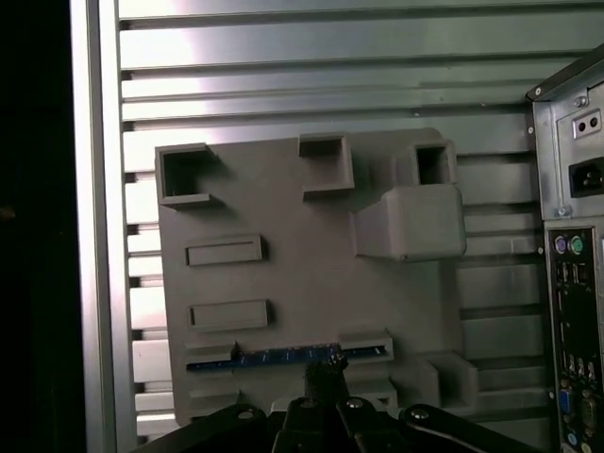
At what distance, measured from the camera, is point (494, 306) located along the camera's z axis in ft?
0.943

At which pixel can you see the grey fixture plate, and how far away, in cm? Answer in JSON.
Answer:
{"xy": [302, 284], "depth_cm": 27.7}

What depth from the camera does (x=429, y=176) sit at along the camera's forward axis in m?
0.271

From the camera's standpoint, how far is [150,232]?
0.932 feet

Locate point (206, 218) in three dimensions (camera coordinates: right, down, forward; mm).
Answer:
(-70, -10, 277)

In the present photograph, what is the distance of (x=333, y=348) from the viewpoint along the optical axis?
0.265 m

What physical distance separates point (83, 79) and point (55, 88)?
101.1 centimetres

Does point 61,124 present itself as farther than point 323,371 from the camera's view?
Yes

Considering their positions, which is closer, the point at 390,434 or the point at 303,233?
the point at 390,434

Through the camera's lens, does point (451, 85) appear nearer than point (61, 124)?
Yes

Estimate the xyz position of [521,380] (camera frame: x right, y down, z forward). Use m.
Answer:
(0.171, 0.115, 0.286)

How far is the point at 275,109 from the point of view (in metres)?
0.288

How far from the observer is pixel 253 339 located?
275 mm

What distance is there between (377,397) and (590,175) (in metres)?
0.209

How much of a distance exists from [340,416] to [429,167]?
0.203 metres

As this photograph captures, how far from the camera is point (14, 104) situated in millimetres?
1077

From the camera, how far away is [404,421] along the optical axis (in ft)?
0.360

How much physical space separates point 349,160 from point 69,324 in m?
1.113
